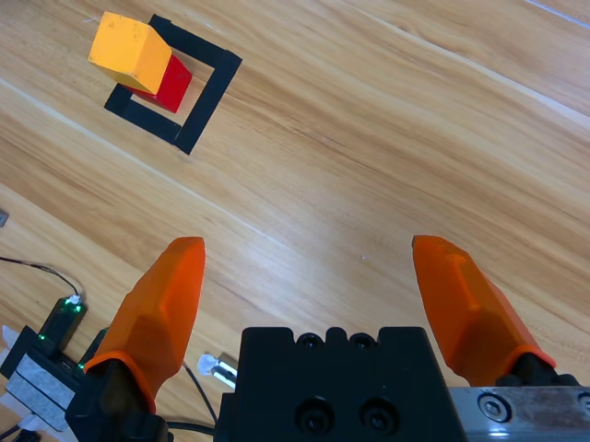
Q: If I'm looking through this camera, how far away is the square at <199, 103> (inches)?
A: Estimated at 13 inches.
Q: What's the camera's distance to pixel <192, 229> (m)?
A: Estimated at 0.34 metres.
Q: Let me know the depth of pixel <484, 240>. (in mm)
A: Around 305 millimetres.
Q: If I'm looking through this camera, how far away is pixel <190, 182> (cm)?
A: Its depth is about 34 centimetres.
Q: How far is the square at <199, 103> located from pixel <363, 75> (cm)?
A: I'd say 15 centimetres.
